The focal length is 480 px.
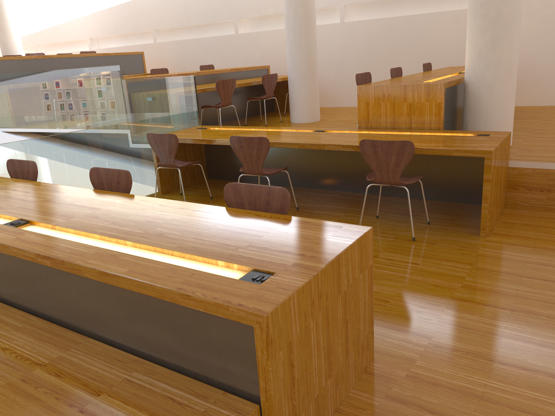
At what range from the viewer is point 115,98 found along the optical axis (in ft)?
19.4

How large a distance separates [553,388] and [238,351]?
4.13 feet

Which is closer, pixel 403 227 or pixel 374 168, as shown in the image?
pixel 374 168

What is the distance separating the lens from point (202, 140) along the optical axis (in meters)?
4.44

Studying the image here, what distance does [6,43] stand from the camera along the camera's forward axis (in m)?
10.1

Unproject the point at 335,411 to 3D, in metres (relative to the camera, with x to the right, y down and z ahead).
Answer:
(0.22, 0.76, 1.79)

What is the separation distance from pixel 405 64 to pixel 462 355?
637cm

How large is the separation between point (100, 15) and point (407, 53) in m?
7.25

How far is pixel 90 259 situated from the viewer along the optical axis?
5.83ft

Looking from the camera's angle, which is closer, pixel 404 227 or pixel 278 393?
pixel 278 393

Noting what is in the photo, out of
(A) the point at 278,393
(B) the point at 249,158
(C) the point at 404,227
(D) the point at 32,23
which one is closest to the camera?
(A) the point at 278,393

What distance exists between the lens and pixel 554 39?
6.45m

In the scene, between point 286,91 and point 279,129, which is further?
point 286,91

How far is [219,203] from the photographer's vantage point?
453 centimetres

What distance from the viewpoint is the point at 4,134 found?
23.3ft

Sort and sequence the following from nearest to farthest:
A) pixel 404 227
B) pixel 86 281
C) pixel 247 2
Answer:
1. pixel 86 281
2. pixel 404 227
3. pixel 247 2

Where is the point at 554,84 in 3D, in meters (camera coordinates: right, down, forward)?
(3.80, -1.70, 6.59)

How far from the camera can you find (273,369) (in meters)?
1.37

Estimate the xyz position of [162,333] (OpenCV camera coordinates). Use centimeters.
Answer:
(-38, 42, 161)

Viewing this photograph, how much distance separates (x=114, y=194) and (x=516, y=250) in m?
2.48

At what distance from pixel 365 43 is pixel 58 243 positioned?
692cm

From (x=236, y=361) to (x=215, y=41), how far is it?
8.89m

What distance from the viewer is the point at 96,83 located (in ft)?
19.7
